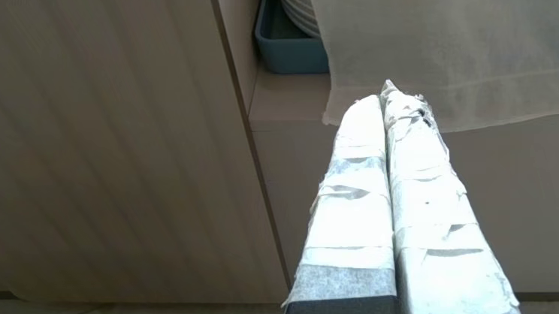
**Question:** Tell me the distance from the viewpoint to point column 126, row 252.
A. 63.2 cm
B. 29.7 cm
**Answer:** A.

**Question:** Estimate depth: point column 115, row 162.
A. 14.3 cm
B. 21.6 cm
C. 49.2 cm
D. 32.6 cm
**Answer:** C.

**Question:** What's the z-distance of point column 547, row 170 from the camera?
A. 45.2 cm
B. 30.8 cm
C. 66.4 cm
**Answer:** A.

**Question:** Depth reading at point column 110, row 192?
A. 14.4 cm
B. 27.7 cm
C. 53.3 cm
**Answer:** C.

**Question:** Tell me whether point column 215, row 188 is closer to the camera than point column 64, row 269.
A. No
B. Yes
**Answer:** B.

**Question:** Find the depth of point column 15, row 225.
A. 125.0 cm
B. 29.4 cm
C. 60.6 cm
D. 257.7 cm
**Answer:** C.

**Question:** Quick check: how far is point column 110, row 192 from point column 215, row 188?
A. 4.7 cm
B. 7.3 cm
C. 11.3 cm
D. 17.7 cm
**Answer:** C.

